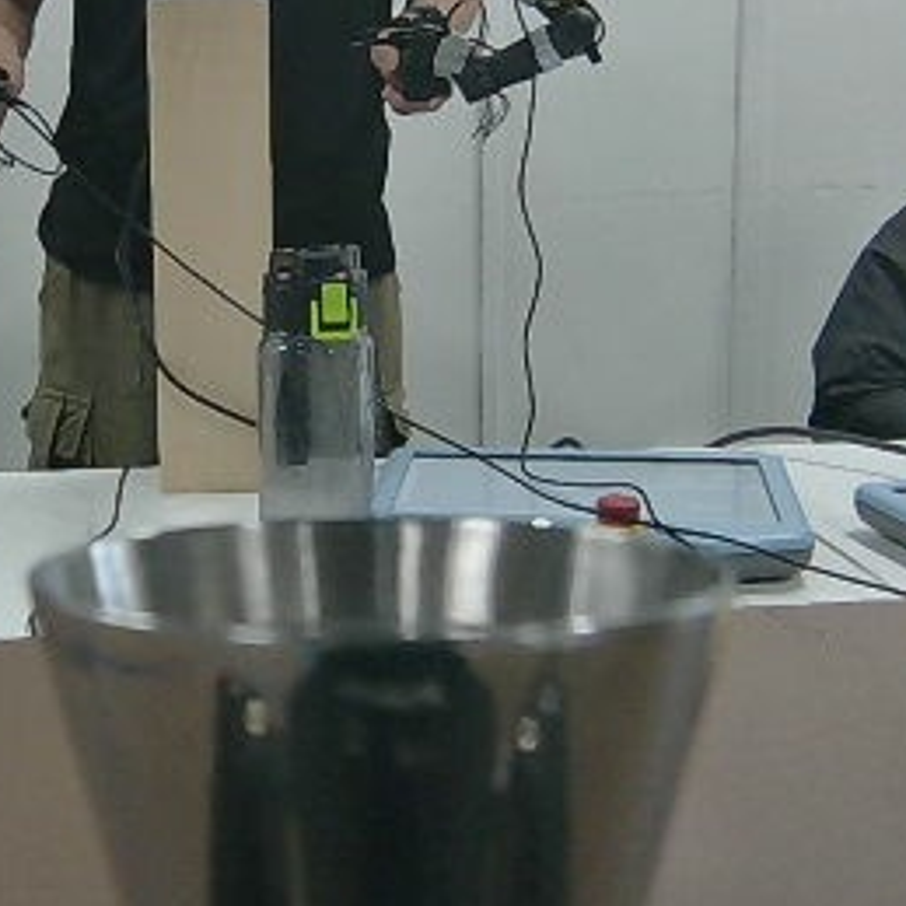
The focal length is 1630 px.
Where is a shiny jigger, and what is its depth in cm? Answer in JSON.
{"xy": [379, 743], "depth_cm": 22.9}
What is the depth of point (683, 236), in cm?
268.6
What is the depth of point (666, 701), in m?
0.26
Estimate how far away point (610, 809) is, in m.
0.25
